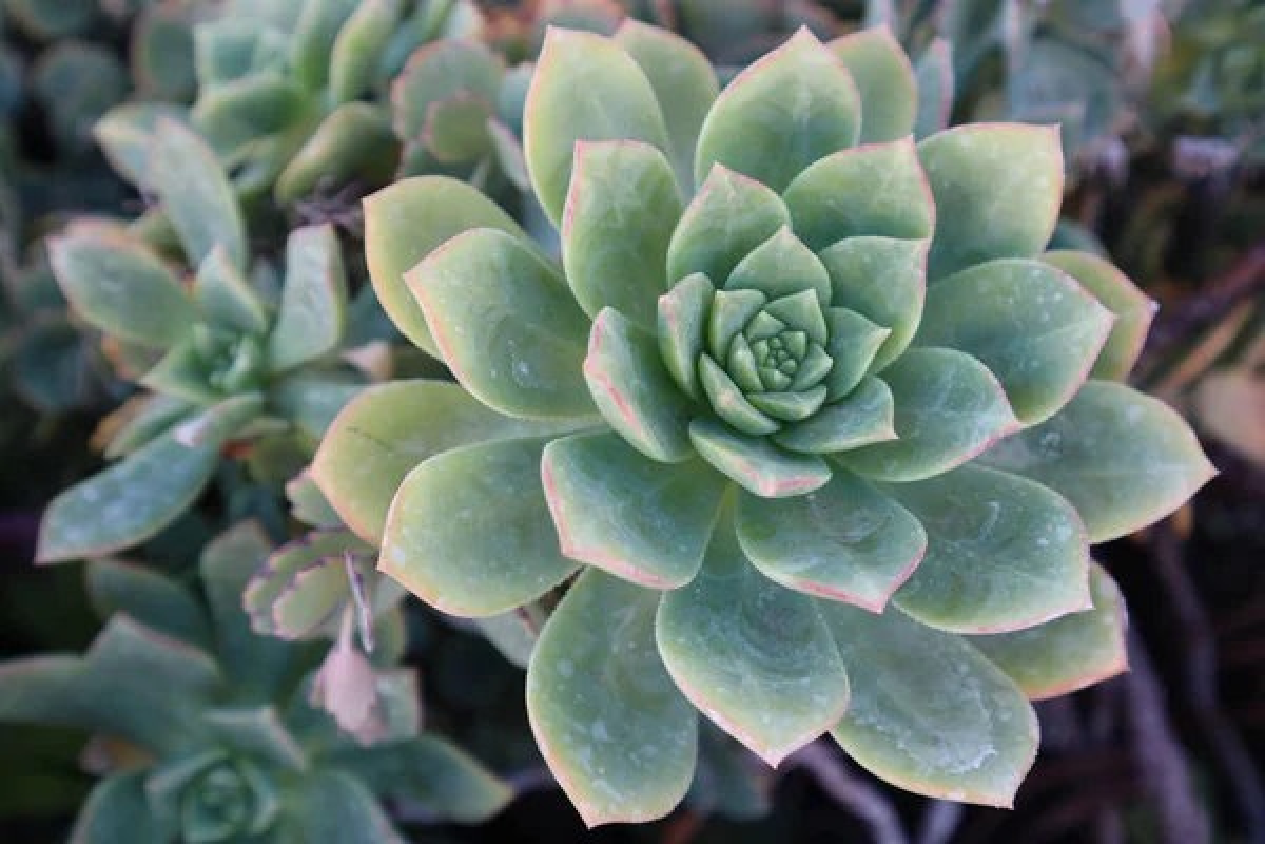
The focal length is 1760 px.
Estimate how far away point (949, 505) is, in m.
0.341
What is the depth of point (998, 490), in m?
0.336
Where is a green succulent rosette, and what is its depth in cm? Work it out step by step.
Position in the image: (764, 423)
Edge pixels: (372, 245), (1118, 593)
Size in the image = √((1118 − 372)² + (593 − 245)²) = 823 px
True size ≈ 15.4 cm
Distance = focal length × true size / size in the image = 1760 × 15.4 / 823 = 32.9 cm
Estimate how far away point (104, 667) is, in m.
0.397
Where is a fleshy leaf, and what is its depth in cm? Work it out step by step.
Position in the image: (751, 653)
Edge pixels: (698, 572), (810, 739)
Size in the image = √((810 − 698)² + (739 − 572)²) = 201 px
True size ≈ 3.6 cm
Distance = focal length × true size / size in the image = 1760 × 3.6 / 201 = 31.5 cm
